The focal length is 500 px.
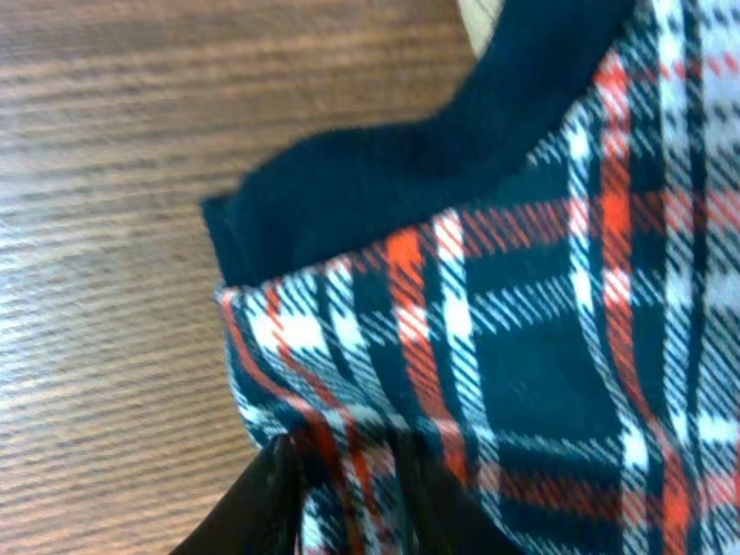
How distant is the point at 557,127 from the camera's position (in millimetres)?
77

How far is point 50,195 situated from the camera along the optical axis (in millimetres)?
92

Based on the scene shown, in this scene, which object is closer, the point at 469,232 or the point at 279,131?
the point at 469,232

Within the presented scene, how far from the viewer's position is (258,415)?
90 millimetres

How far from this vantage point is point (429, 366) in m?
0.08

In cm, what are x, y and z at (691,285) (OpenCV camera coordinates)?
(4.8, 0.1, 7.5)

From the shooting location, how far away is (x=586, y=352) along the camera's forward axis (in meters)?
0.08

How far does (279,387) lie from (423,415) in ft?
0.08

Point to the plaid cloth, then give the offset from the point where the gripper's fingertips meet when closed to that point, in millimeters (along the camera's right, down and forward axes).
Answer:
[609, 309], offset (39, -30, -18)

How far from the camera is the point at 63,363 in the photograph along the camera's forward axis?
0.10m

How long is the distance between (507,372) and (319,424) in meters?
0.03

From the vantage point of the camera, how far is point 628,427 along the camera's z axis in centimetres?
8.3

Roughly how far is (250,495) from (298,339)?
0.02 m

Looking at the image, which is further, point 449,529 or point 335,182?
point 335,182

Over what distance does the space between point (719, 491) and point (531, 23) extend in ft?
0.28

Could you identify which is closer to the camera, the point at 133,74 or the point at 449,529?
the point at 449,529

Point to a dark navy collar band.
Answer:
(393, 170)

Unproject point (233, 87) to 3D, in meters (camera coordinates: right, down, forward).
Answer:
(-0.026, -0.037, 0.095)

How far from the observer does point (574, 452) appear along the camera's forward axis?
8.5 centimetres
